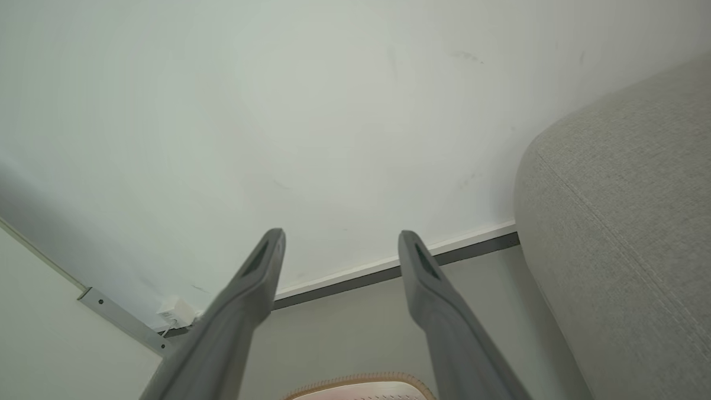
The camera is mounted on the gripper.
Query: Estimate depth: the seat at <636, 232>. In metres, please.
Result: The depth is 0.226m.
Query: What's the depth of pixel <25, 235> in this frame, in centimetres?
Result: 81.6cm or so.
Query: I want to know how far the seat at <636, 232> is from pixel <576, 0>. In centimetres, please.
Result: Straight line: 38.6cm.
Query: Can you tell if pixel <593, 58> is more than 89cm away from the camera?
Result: No
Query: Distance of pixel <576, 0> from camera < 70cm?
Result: Yes
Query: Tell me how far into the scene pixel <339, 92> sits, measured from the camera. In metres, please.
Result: 0.523m or so.
